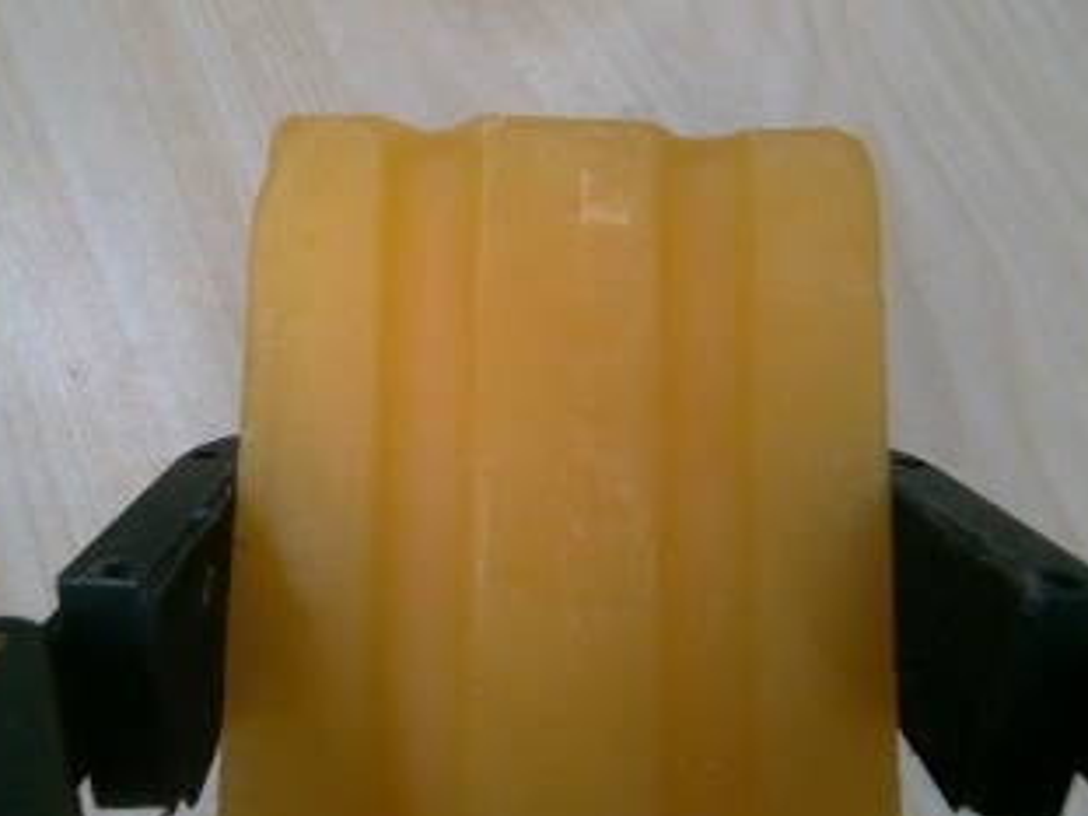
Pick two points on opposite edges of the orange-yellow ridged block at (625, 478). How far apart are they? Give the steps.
True size: about 6.8 cm
Edge pixels: (239, 478), (890, 478)
Size in the image = 890 - 239 = 651 px
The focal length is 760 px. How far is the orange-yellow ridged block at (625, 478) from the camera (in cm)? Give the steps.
Distance from the camera = focal length * true size / size in the image = 760 * 6.8 / 651 = 7.9 cm
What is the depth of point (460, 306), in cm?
7.8
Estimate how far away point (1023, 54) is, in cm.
16.0
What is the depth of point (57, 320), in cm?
14.4
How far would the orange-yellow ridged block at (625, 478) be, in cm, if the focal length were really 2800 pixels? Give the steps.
Distance from the camera = focal length * true size / size in the image = 2800 * 6.8 / 651 = 29.2 cm
